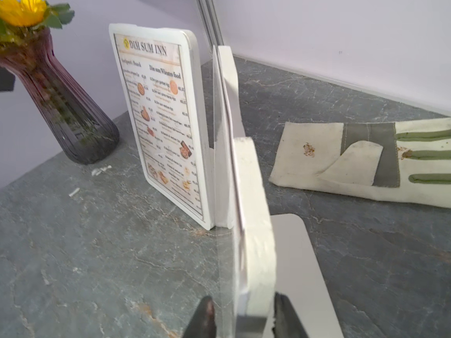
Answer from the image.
Prompt: When packing items in order from the camera's right side to its left side, would the gripper be packed after the DIM SUM INN menu at x=163, y=93?
Response: no

Prompt: In a Cartesian frame with y pointing up over the image, would subtracting the y of the DIM SUM INN menu at x=163, y=93 from the y of the cream work glove at x=394, y=161 give a negative or positive number?
Response: negative

Prompt: With the camera looking straight north, which compass direction, west or east, leads from the cream work glove at x=394, y=161 toward the DIM SUM INN menu at x=163, y=93?
Response: west

Prompt: Which side of the image is free of the cream work glove at x=394, y=161, right or left?
Response: left

Prompt: Would a line sliding down from the top of the photo reach the cream work glove at x=394, y=161 before the DIM SUM INN menu at x=163, y=93?
Response: no

Prompt: I want a half-size crop that excludes the part of the white menu holder at x=300, y=284. Which half do I discard, right or left?
Response: right

